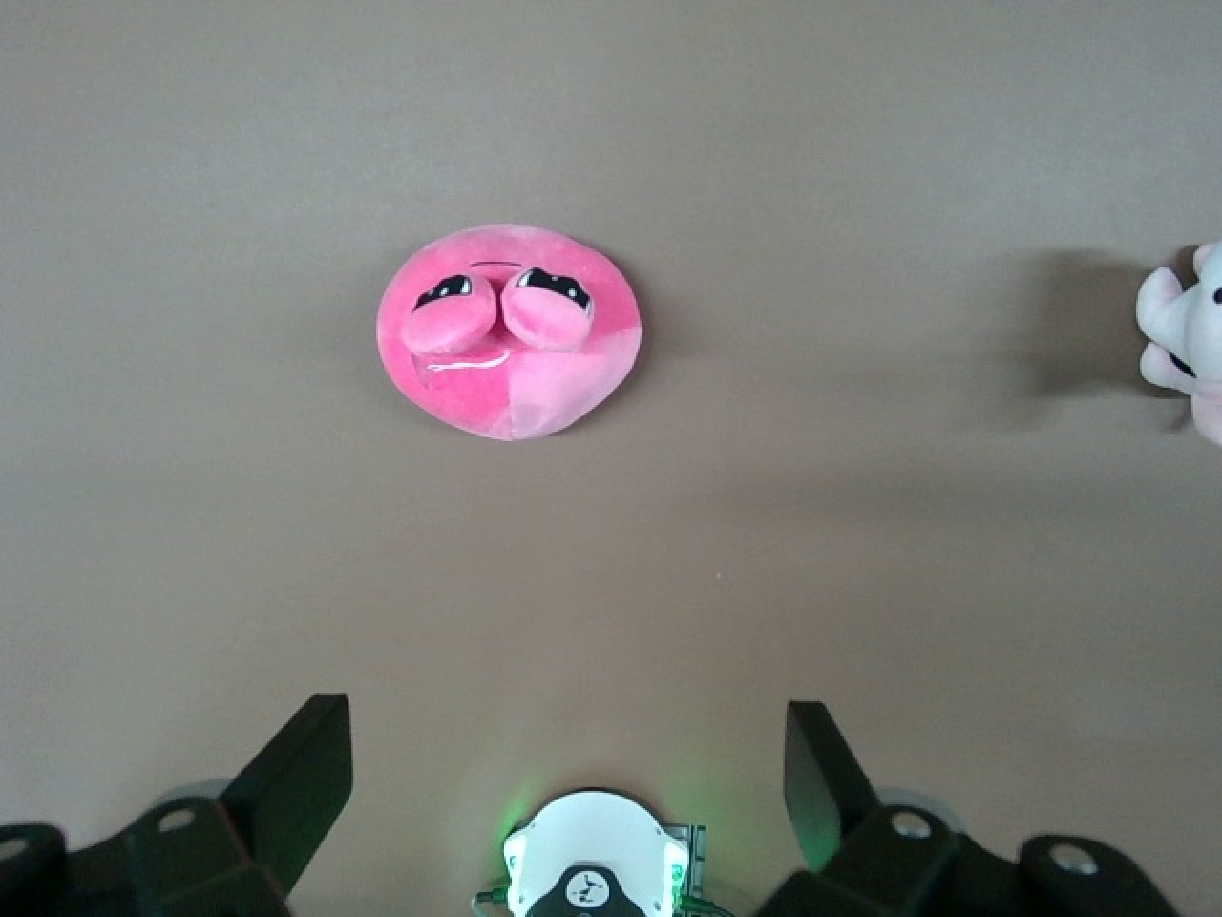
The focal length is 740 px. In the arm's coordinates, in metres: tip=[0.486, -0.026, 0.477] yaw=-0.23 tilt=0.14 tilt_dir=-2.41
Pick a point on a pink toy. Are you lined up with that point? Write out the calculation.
Pink toy: pixel (506, 323)
Spot straight below the gripper: (648, 429)
Error right in the picture: about -0.079 m
Error up in the picture: about 0.090 m
Picture right, in the arm's axes = (cos(yaw), sin(yaw)) = (cos(-0.23), sin(-0.23)) = (0.974, -0.228)
Picture up, in the arm's axes = (-sin(yaw), cos(yaw)) = (0.228, 0.974)
Move = error right * picture right + error up * picture up = -0.079 * (0.974, -0.228) + 0.090 * (0.228, 0.974) = (-0.056, 0.106) m
Target = tip + move = (0.486, -0.026) + (-0.056, 0.106) = (0.430, 0.080) m
Distance to move = sqrt((-0.056)^2 + 0.106^2) = 0.120 m
Lined up (within 0.02 m)? 0.120 >= 0.02, so no
